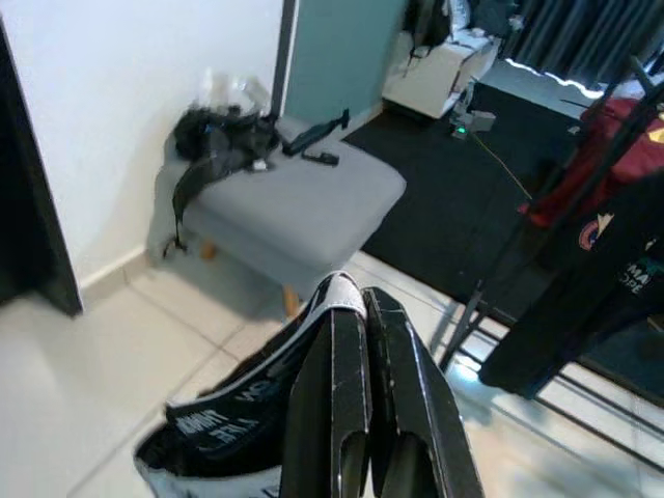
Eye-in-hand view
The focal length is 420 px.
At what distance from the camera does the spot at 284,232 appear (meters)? about 0.950m
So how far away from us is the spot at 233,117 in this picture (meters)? about 1.028m
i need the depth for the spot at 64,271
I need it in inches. about 36.3in
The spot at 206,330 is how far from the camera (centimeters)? about 108.8cm
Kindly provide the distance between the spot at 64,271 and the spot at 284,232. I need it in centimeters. about 49.0cm
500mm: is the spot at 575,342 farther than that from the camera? yep
